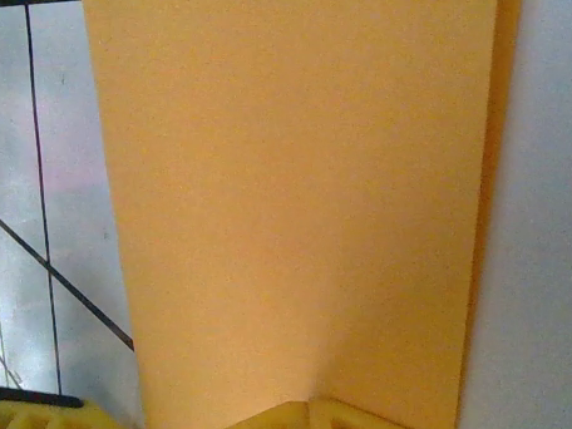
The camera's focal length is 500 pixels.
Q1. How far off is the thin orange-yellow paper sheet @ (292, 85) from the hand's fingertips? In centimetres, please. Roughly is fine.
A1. 6 centimetres

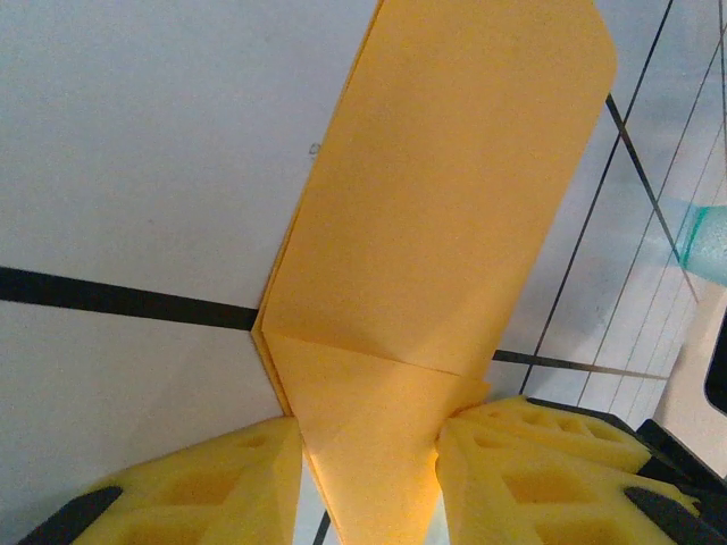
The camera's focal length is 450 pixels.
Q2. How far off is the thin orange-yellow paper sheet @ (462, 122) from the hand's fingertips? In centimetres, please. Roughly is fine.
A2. 7 centimetres

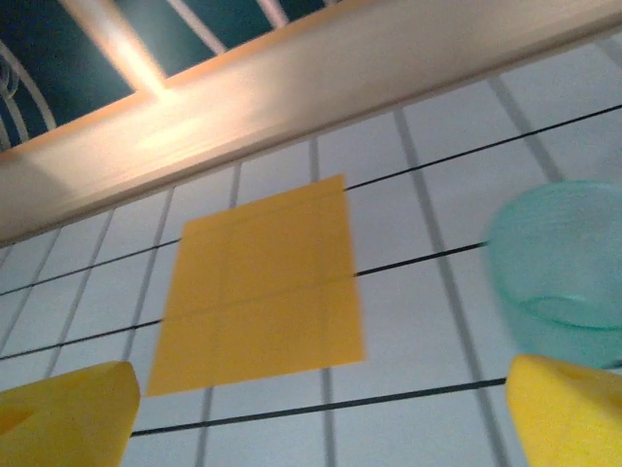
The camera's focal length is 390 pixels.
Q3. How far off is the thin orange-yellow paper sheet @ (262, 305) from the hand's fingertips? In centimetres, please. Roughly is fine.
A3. 25 centimetres

